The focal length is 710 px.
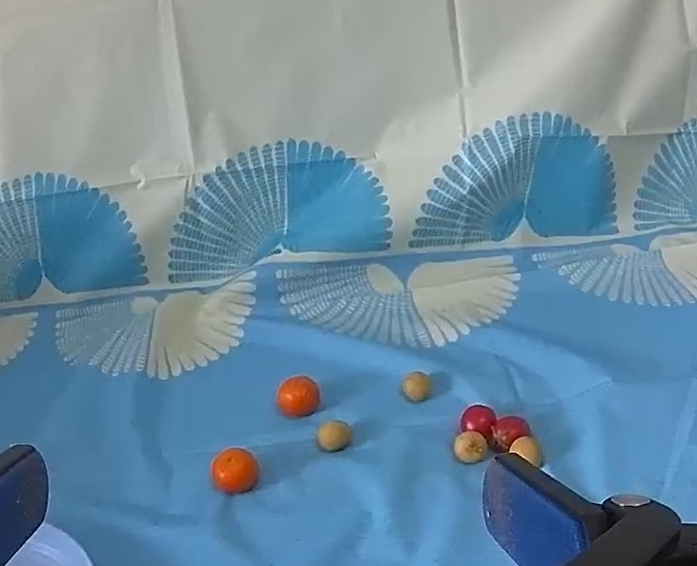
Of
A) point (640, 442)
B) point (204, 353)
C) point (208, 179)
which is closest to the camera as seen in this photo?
point (640, 442)

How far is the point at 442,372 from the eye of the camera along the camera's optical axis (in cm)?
67.9

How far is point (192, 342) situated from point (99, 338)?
11.9 cm

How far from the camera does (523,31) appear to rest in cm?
79.5

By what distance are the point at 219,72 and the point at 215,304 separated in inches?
10.51

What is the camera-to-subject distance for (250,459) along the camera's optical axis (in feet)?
1.877

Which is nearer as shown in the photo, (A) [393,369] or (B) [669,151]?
(A) [393,369]

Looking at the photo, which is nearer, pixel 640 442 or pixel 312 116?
pixel 640 442

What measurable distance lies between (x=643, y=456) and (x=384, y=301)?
343 millimetres

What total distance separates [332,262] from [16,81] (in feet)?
1.424

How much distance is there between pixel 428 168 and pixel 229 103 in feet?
0.786

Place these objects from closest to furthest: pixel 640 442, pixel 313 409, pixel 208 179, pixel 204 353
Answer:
pixel 640 442, pixel 313 409, pixel 204 353, pixel 208 179

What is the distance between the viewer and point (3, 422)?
2.194ft

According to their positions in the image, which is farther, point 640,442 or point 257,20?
point 257,20

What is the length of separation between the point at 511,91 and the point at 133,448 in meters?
0.565

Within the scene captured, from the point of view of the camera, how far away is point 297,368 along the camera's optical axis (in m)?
0.714

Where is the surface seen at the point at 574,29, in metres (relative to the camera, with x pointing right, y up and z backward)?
(0.276, 0.301, -0.788)

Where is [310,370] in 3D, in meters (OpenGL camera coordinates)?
(-0.037, -0.087, -0.707)

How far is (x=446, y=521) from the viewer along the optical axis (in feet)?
1.704

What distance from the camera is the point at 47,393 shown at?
709 mm

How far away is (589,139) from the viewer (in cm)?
80.4

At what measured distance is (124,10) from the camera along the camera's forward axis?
75.3cm

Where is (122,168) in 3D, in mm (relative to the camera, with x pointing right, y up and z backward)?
(-264, 137, -805)
